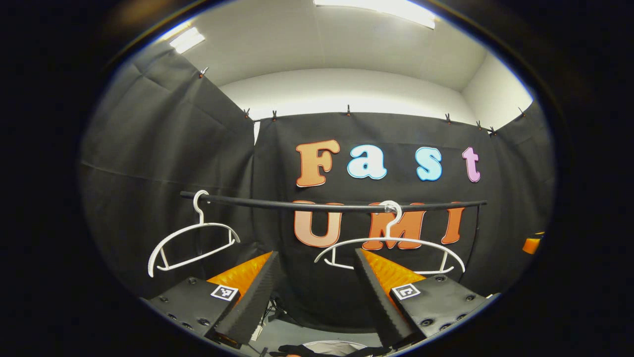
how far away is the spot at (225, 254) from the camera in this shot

66.0 cm

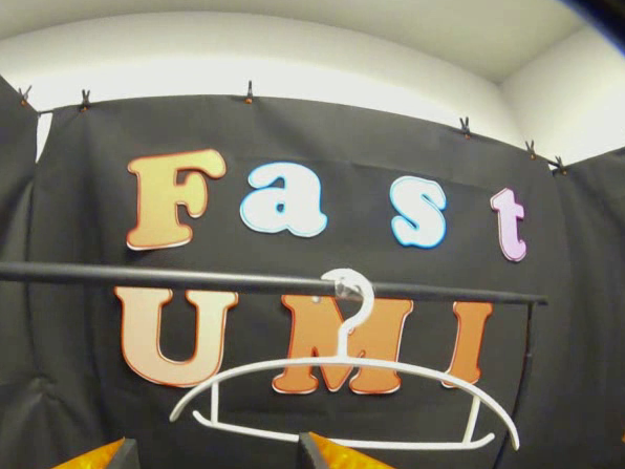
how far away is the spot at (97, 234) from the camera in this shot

82.3 cm

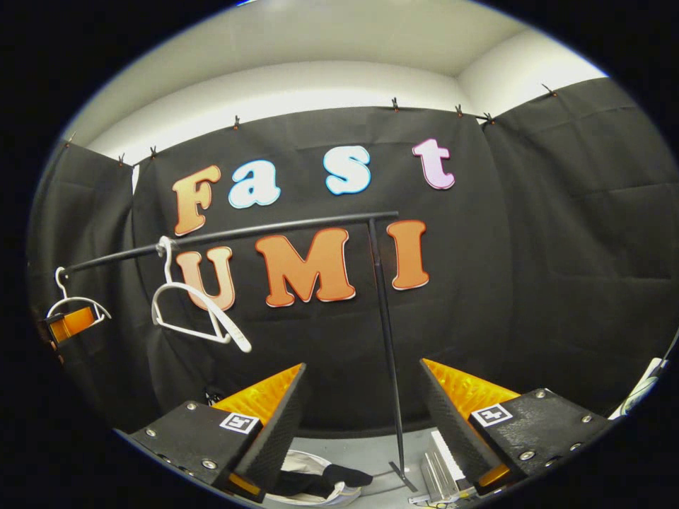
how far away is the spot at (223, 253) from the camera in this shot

92.4 cm

